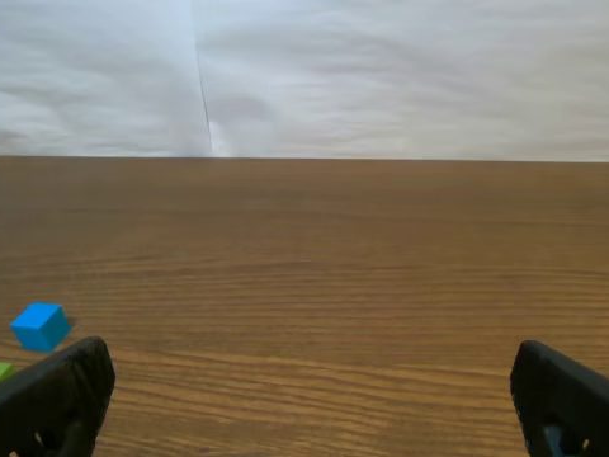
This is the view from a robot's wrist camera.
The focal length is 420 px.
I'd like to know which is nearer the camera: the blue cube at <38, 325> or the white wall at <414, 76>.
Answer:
the blue cube
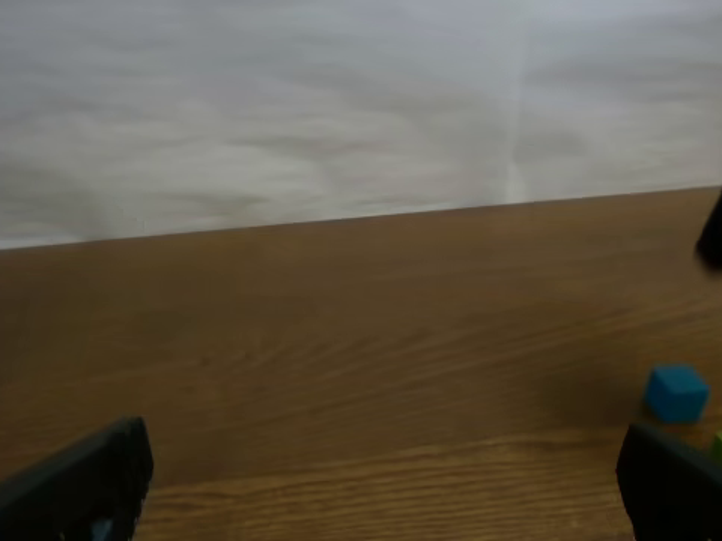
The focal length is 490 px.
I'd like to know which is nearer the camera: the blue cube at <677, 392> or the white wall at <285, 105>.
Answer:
the blue cube
